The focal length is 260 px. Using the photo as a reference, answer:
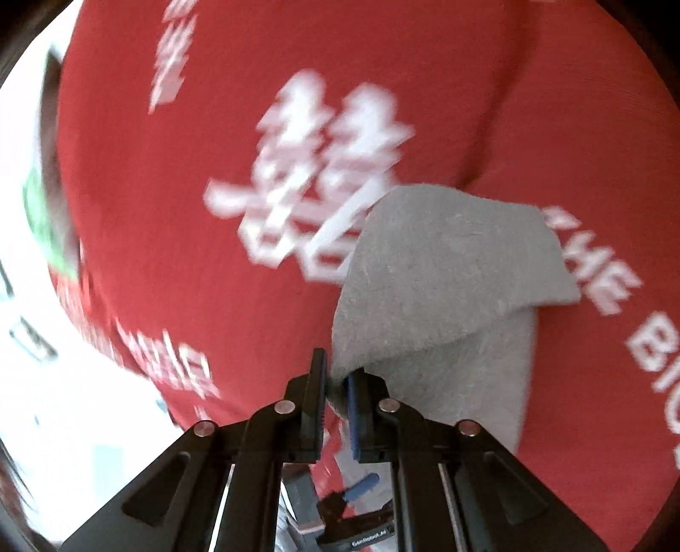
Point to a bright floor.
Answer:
(68,425)

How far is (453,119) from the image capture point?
0.595 feet

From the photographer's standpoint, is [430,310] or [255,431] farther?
[430,310]

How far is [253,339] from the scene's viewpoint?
1.241 feet

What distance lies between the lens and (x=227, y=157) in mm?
223

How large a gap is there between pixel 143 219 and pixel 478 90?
1.372 feet

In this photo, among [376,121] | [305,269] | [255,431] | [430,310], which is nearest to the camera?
[255,431]

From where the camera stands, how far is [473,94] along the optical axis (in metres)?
0.161

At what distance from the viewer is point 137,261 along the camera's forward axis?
0.320 meters

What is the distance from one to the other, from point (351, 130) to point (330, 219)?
0.302 ft

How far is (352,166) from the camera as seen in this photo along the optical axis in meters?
0.220

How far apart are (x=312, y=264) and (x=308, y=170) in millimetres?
106

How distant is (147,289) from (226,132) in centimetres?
29.5

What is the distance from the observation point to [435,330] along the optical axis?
13.0 cm

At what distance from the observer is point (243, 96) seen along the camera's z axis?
0.608 feet

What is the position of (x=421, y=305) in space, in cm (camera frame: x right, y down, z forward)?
(4.5, 0.9, 13.2)

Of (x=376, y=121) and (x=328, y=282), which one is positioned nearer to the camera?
(x=376, y=121)

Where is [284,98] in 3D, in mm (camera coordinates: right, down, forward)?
(-45, -168, 184)
